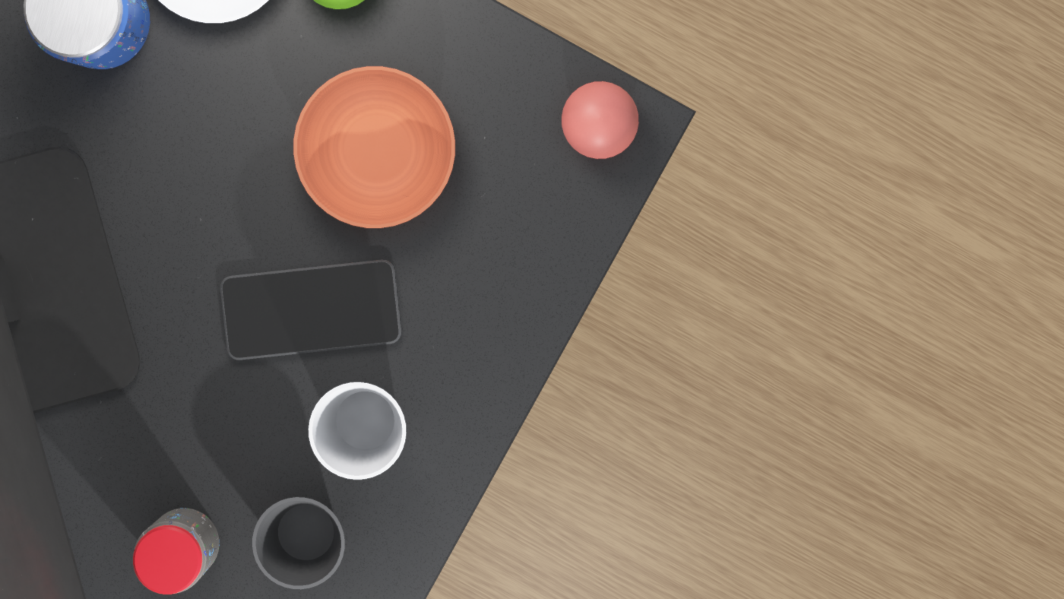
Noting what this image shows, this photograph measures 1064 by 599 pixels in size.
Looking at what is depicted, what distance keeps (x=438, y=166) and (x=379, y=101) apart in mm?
78

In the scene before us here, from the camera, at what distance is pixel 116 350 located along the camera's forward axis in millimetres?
2261

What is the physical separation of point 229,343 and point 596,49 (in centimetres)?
106.2

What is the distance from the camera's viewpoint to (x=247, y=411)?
2273 millimetres

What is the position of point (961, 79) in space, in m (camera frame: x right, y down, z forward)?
(0.534, -0.273, 3.205)

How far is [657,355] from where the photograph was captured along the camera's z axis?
3.219 meters

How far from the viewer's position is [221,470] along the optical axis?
2275mm

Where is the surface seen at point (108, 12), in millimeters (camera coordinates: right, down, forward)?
(-347, -235, 2113)

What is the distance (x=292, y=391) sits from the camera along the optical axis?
89.47 inches

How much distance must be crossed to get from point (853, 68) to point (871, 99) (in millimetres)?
45

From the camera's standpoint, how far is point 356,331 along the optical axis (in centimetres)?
226.2

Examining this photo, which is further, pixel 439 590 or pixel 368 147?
pixel 439 590

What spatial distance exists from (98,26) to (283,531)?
1.564 ft

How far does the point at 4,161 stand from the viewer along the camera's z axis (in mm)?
2255

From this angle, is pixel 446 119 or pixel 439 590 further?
pixel 439 590

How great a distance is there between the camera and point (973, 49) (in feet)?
10.510
